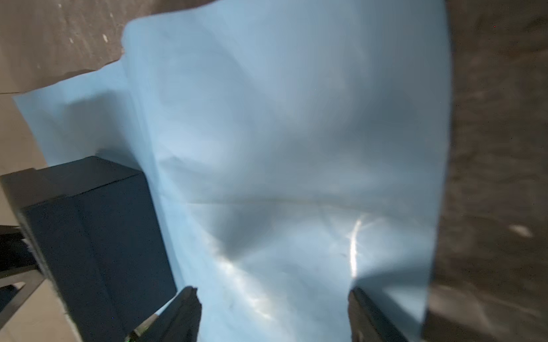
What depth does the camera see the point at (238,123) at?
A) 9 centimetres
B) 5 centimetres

A

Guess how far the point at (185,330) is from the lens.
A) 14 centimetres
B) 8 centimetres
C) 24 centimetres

B

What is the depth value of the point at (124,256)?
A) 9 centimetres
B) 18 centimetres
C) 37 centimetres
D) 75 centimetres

B

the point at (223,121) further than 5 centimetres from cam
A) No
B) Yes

B

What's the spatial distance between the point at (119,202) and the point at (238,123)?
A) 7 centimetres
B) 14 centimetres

B

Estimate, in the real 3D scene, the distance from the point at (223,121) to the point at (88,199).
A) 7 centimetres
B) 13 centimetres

B

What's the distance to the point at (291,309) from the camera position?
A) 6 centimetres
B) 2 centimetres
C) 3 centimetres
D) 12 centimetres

D

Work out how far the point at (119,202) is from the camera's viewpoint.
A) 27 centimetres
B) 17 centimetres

B

